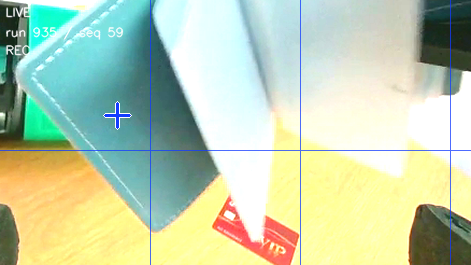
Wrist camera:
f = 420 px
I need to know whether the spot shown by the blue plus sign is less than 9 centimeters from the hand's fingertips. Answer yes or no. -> Yes
